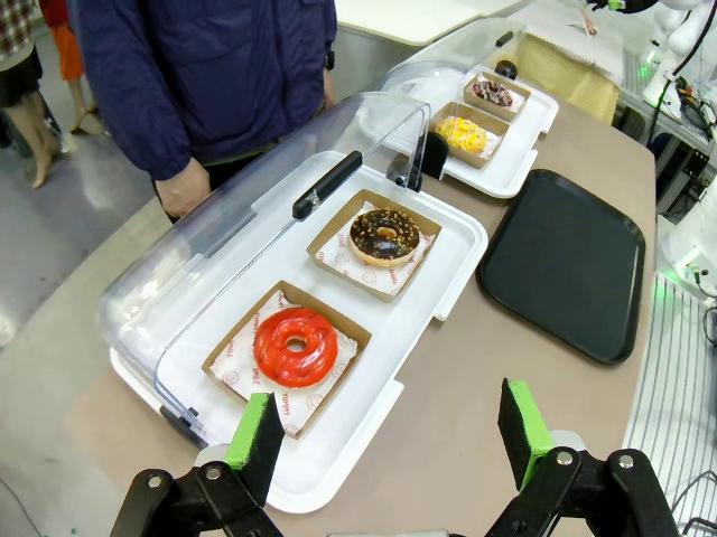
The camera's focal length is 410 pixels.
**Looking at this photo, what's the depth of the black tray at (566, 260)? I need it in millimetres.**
From the lens, the black tray at (566, 260) is about 585 millimeters away.

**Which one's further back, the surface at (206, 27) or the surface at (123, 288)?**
In terms of distance to the camera, between the surface at (206, 27) and the surface at (123, 288) the larger belongs to the surface at (206, 27).

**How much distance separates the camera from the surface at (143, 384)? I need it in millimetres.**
The estimated depth of the surface at (143, 384) from the camera is 391 millimeters.

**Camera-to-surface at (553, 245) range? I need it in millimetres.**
The surface at (553, 245) lies at roughly 600 millimeters from the camera.

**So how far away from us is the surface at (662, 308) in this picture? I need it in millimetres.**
The surface at (662, 308) is at a depth of 704 millimeters.

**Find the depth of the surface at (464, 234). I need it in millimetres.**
The surface at (464, 234) has a depth from the camera of 575 millimeters.

